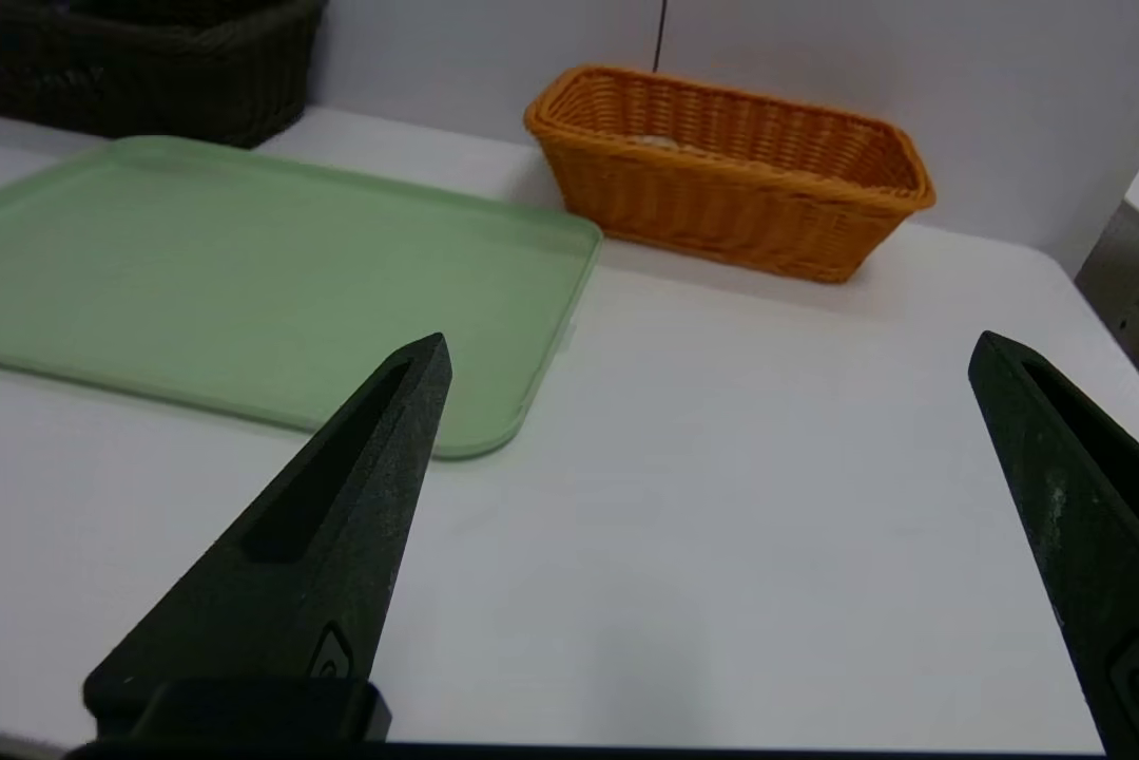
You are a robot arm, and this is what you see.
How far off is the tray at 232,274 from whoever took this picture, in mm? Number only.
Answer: 418
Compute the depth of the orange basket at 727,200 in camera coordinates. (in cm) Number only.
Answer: 47.7
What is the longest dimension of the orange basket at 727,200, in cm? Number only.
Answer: 26.8
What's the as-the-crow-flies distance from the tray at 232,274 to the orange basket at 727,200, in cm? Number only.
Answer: 32.2
